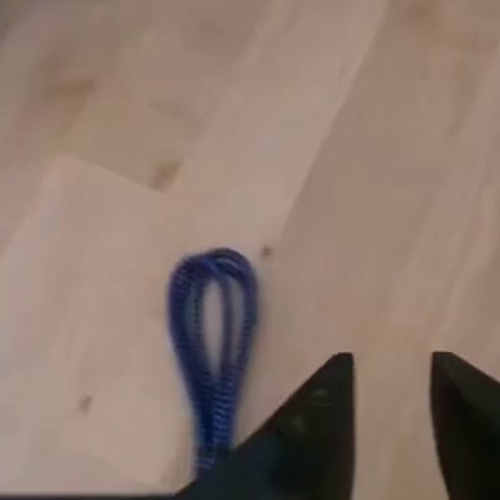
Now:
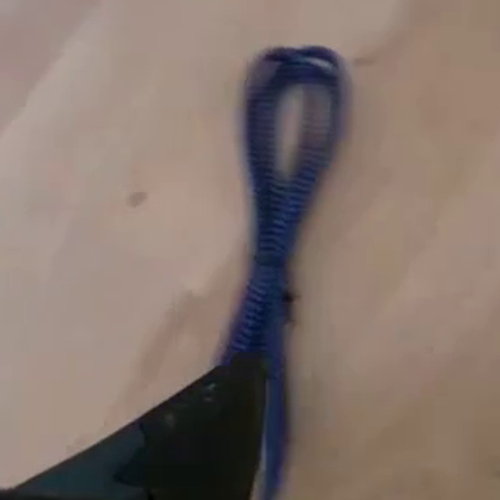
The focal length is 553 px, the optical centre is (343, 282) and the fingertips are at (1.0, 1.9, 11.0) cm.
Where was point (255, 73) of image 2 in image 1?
[175, 279]
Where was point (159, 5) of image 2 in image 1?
[77, 222]
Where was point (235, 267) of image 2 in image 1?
[185, 461]
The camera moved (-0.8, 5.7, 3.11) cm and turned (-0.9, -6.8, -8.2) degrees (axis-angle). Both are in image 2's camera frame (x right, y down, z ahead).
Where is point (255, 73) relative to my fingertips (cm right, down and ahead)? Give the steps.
Same point in image 1: (175, 279)
Lens distortion: small
Corrected for the turn = (175, 279) rotated by (0.9, 6.8, 8.2) degrees = (247, 252)
Disparity in y = 252 - 73 = 179 px
Pixels from centre = 252 - 282 = -30 px
Depth = (focal length * move down - pixels from centre * move ahead) / disparity = (553 * 5.7 - (-30) * 3.11) / 179 = (3152.1 - (-93.3)) / 179 = 3245.4 / 179 = 18.1 cm
Right of the camera = (x - centre x) * depth / focal length = (255 - 343) * 18.1 / 553 = -2.9 cm
Down from the camera = (y - centre y) * depth / focal length = (73 - 282) * 18.1 / 553 = -6.8 cm
Offset = (right, down, depth) - fingertips = (-2.9, -6.8, 18.1) - (1.0, 1.9, 11.0) = (-3.9, -8.7, 7.1) cm
Between the fingers? no
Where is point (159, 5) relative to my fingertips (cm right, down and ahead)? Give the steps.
Same point in image 1: (77, 222)
Lens distortion: small
Corrected for the turn = (77, 222) rotated by (0.9, 6.8, 8.2) degrees = (164, 185)
Disparity in y = 185 - 5 = 180 px
Pixels from centre = 185 - 282 = -97 px
Depth = (focal length * move down - pixels from centre * move ahead) / disparity = (553 * 5.7 - (-97) * 3.11) / 180 = (3152.1 - (-301.67)) / 180 = 3453.77 / 180 = 19.2 cm
Right of the camera = (x - centre x) * depth / focal length = (159 - 343) * 19.2 / 553 = -6.4 cm
Down from the camera = (y - centre y) * depth / focal length = (5 - 282) * 19.2 / 553 = -9.6 cm
Offset = (right, down, depth) - fingertips = (-6.4, -9.6, 19.2) - (1.0, 1.9, 11.0) = (-7.4, -11.5, 8.2) cm
Between the fingers? no
